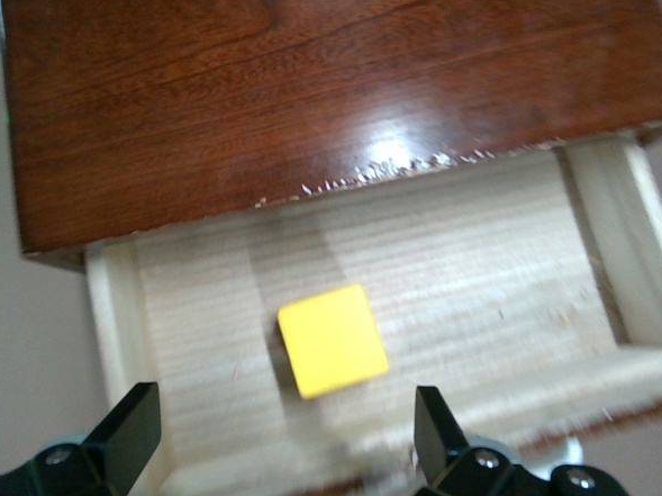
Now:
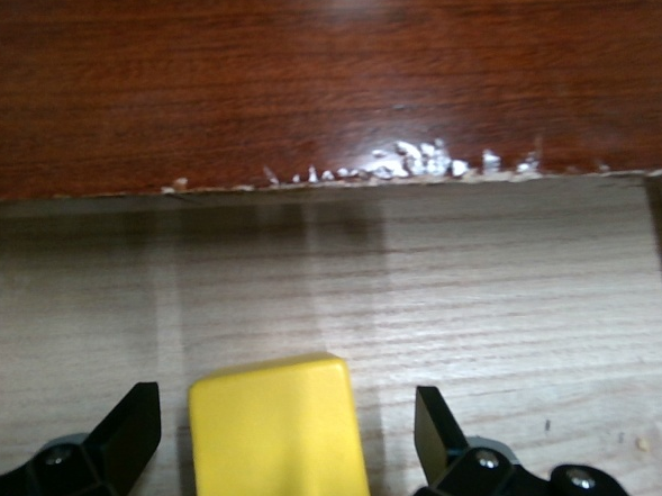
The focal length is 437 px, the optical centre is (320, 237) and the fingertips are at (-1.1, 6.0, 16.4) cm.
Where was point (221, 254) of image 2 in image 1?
[275, 237]
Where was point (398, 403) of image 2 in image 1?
[401, 314]
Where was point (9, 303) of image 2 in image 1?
[151, 287]
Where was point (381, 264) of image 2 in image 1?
[378, 228]
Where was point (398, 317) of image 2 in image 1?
[394, 260]
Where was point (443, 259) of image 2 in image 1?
[418, 218]
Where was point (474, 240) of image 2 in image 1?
[438, 202]
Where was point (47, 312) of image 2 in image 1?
[175, 289]
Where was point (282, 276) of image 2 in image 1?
[315, 245]
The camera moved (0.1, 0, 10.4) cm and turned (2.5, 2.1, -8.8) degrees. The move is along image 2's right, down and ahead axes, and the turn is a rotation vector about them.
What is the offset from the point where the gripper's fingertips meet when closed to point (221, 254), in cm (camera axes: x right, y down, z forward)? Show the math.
Same point in image 1: (275, 237)
Lens distortion: small
With the camera's turn undone = (275, 237) rotated by (-2.5, -2.1, 8.8) degrees = (258, 248)
Shift in x = 258 − 221 = 37 px
Pixels from centre = 258 − 320 = -62 px
Depth = (focal length × move right − pixels from centre × move ahead) / shift = (437 × 0.1 − (-62) × 10.4) / 37 = (43.7 − (-644.8)) / 37 = 688.5 / 37 = 18.6 cm
Right of the camera = (x − centre x) × depth / focal length = (221 − 320) × 18.6 / 437 = -4.2 cm
Down from the camera = (y − centre y) × depth / focal length = (254 − 237) × 18.6 / 437 = 0.7 cm
From the fingertips = (right, down, depth) − fingertips = (-4.2, 0.7, 18.6) − (-1.1, 6.0, 16.4) = (-3.1, -5.3, 2.2) cm
Between the fingers? no
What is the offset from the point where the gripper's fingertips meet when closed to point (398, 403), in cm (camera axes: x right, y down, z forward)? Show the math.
Same point in image 1: (401, 314)
Lens distortion: small
With the camera's turn undone = (401, 314) rotated by (-2.5, -2.1, 8.8) degrees = (371, 344)
Shift in y = 344 − 403 = -59 px
Pixels from centre = 344 − 237 = 107 px
Depth = (focal length × move down − pixels from centre × move ahead) / shift = (437 × 0 − 107 × 10.4) / (-59) = (0 − 1112.8) / (-59) = -1112.8 / (-59) = 18.9 cm
Right of the camera = (x − centre x) × depth / focal length = (398 − 320) × 18.9 / 437 = 3.4 cm
Down from the camera = (y − centre y) × depth / focal length = (403 − 237) × 18.9 / 437 = 7.2 cm
From the fingertips = (right, down, depth) − fingertips = (3.4, 7.2, 18.9) − (-1.1, 6.0, 16.4) = (4.5, 1.2, 2.5) cm
Between the fingers? no
